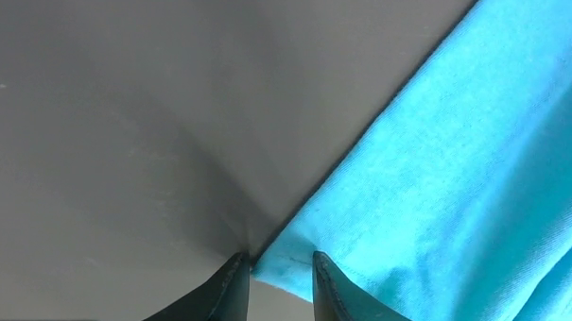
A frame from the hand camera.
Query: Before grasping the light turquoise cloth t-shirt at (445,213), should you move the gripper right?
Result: yes
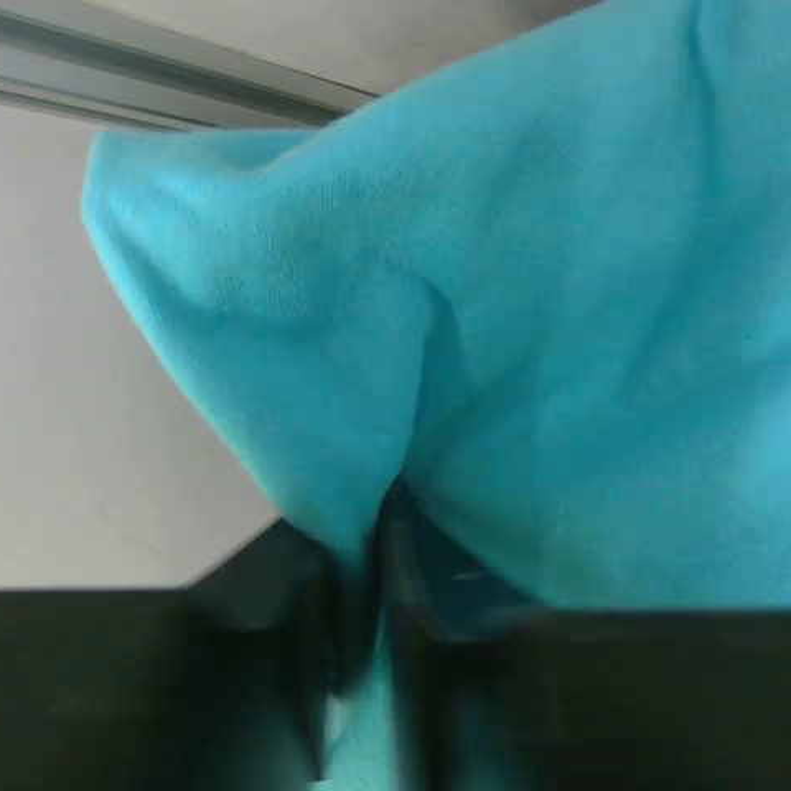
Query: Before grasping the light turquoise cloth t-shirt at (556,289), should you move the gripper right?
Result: yes
